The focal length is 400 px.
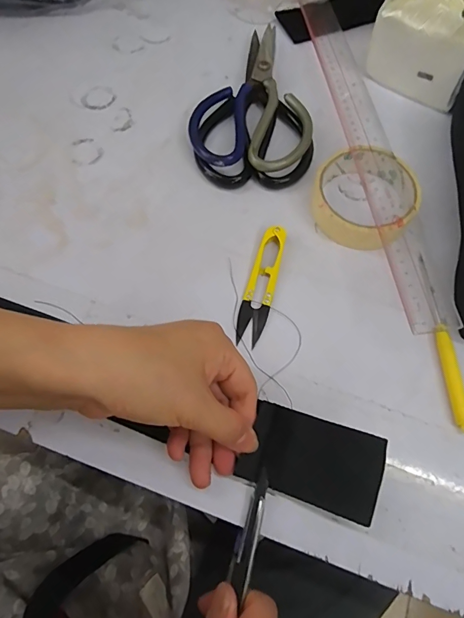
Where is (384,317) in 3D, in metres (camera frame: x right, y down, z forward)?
(0.118, 0.007, 0.301)

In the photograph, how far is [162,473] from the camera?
26.9 centimetres

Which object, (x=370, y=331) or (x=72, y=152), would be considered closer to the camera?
(x=370, y=331)

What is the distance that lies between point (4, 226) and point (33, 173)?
0.056m

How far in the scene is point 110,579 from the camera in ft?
1.349

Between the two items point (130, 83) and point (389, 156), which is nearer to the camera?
point (389, 156)

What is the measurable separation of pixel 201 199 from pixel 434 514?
11.78 inches

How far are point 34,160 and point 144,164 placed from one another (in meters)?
0.097

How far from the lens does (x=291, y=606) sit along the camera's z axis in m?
0.383

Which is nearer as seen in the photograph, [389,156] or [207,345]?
[207,345]

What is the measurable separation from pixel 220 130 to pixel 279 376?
0.815 feet

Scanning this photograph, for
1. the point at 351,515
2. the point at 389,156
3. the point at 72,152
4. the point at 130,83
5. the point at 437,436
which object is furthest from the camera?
the point at 130,83

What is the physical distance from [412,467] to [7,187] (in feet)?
1.310

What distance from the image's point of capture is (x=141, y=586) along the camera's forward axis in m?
0.408

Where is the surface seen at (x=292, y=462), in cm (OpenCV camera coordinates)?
(4.0, 9.9, 25.7)

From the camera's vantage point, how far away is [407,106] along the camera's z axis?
38.8cm

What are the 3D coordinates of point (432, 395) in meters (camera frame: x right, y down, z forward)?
(0.145, 0.062, 0.280)

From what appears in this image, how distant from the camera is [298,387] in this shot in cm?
28.8

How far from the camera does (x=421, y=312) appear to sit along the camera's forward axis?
0.881ft

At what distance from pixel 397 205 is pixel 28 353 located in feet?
0.901

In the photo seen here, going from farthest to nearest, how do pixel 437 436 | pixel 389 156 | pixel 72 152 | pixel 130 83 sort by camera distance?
1. pixel 130 83
2. pixel 72 152
3. pixel 389 156
4. pixel 437 436

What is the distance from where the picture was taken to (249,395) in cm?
26.1

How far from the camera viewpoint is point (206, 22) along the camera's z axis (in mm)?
462
